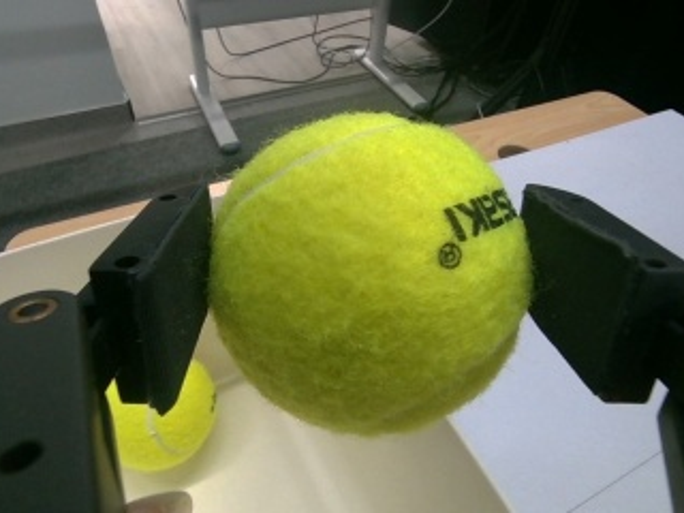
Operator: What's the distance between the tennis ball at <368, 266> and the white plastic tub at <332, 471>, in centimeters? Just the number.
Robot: 22.6
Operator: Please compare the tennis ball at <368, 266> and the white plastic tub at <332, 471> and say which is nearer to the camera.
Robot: tennis ball
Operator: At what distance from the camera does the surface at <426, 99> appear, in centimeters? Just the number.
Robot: 189.2
